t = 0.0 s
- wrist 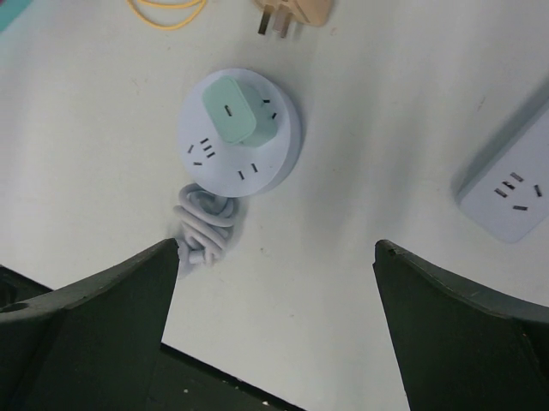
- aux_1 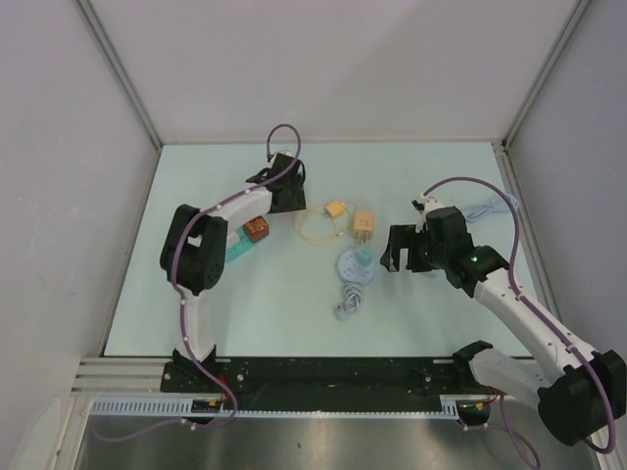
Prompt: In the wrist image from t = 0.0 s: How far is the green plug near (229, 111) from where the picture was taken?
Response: about 21.5 cm

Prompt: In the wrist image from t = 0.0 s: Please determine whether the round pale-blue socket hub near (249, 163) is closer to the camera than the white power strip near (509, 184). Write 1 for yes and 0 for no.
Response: 0

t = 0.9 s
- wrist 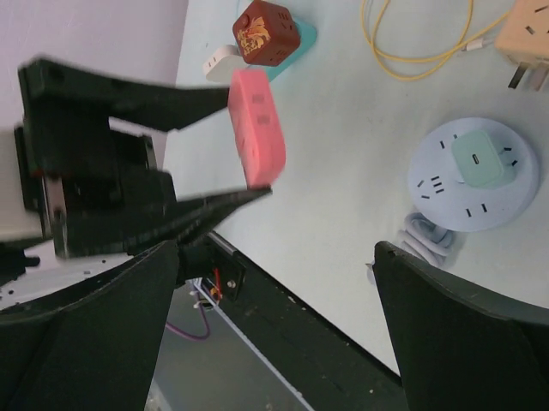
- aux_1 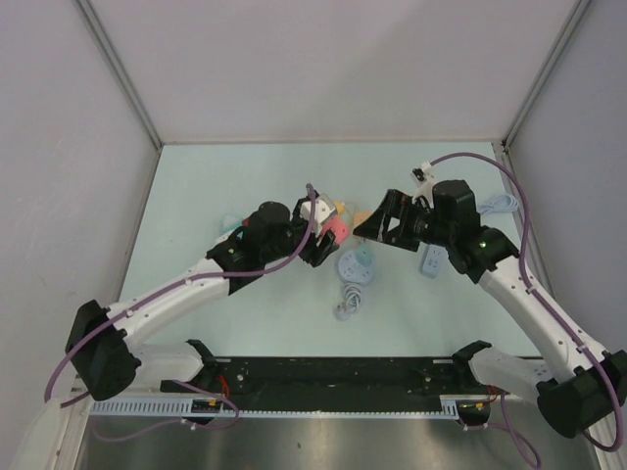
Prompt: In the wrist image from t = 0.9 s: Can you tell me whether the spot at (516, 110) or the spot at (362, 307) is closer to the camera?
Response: the spot at (516, 110)

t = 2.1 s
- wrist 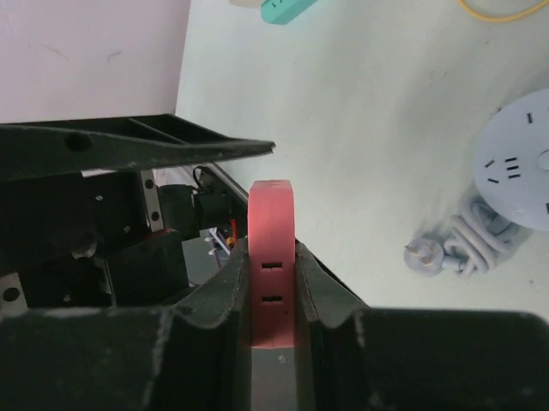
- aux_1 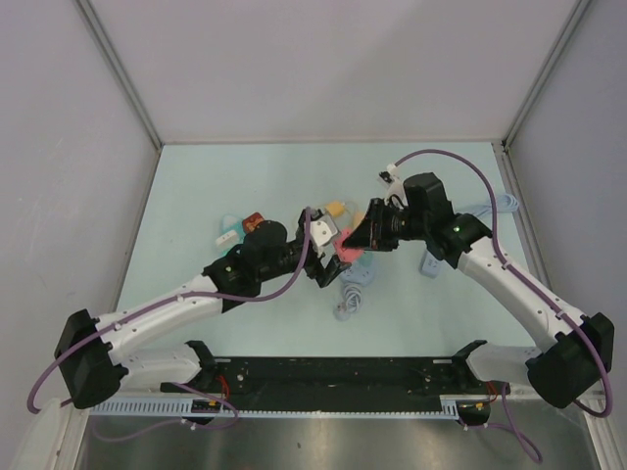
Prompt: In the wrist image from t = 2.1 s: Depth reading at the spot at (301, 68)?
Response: about 43.5 cm

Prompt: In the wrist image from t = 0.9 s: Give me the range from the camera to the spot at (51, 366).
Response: about 6.7 cm

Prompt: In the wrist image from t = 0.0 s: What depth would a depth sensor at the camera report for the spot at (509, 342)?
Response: about 6.1 cm

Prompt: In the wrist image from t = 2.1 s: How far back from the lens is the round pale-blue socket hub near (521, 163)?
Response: about 24.3 cm

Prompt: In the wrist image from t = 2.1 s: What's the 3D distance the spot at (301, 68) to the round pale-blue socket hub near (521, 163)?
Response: about 28.4 cm

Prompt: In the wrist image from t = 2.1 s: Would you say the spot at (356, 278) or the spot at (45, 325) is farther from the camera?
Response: the spot at (356, 278)

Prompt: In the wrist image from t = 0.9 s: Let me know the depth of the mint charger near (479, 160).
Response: about 24.5 cm

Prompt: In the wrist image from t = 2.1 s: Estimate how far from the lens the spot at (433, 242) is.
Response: about 32.1 cm

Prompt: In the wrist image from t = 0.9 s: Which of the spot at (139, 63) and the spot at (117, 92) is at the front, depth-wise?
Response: the spot at (117, 92)

